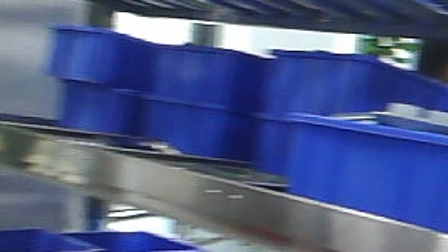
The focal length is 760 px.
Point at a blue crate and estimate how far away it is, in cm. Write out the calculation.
Location: (431, 180)
Edge pixels: (387, 216), (400, 129)
Size in pixels = sqrt((400 - 387)^2 + (216 - 129)^2) = 88 px
Real size: about 15.7 cm
Distance from the camera = focal length * real size / size in pixels = 760 * 15.7 / 88 = 135.6 cm
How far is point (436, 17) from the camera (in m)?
2.007
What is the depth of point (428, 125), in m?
1.393
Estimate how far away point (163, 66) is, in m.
2.352
